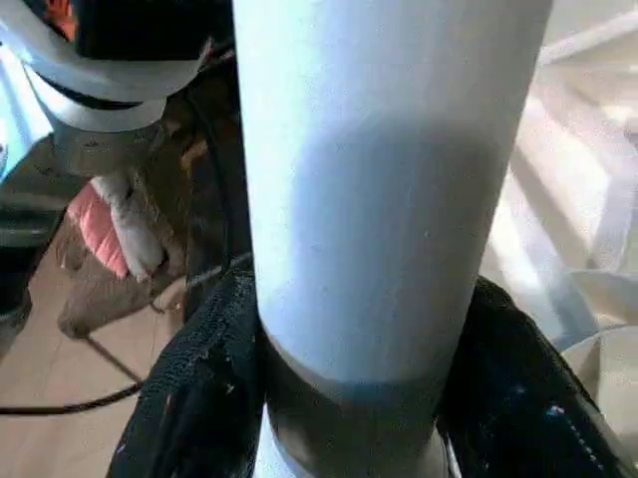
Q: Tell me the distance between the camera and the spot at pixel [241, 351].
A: 7.1 centimeters
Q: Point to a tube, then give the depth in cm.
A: [378, 198], 5.3 centimeters
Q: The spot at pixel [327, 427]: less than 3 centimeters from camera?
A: no
